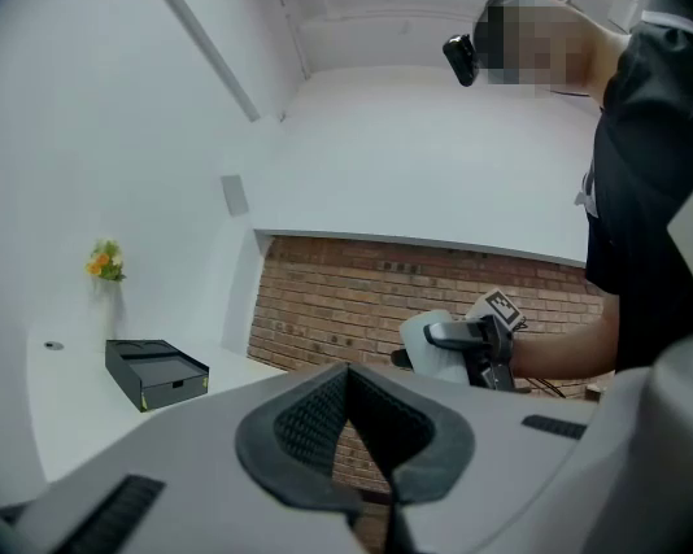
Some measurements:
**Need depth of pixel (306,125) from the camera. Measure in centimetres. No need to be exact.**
110 centimetres.

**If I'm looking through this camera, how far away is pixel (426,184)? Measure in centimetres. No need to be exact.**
86 centimetres.

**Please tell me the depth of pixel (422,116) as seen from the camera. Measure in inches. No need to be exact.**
37 inches.

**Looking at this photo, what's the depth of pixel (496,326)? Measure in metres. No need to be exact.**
0.22 metres.

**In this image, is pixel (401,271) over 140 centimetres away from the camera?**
No.

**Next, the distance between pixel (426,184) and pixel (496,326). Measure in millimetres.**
836 millimetres.

